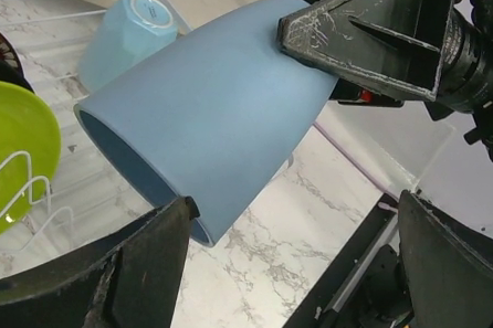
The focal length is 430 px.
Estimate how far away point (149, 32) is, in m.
0.438
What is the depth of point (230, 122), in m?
0.155
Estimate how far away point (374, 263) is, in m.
0.643
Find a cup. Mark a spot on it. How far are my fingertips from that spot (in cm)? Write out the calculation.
Where the fingertips would meet: pixel (292, 205), depth ≈ 14.9 cm
Cup: pixel (203, 120), depth ≈ 15.1 cm
Ahead = object depth - fingertip depth = 15.1 - 14.9 = 0.2 cm
Right of the fingertips ≈ -3.1 cm
Down from the fingertips ≈ -2.9 cm
Straight-line distance = sqrt(ahead^2 + right^2 + down^2) = sqrt(0.2^2 + (-3.1)^2 + (-2.9)^2) = 4.2 cm
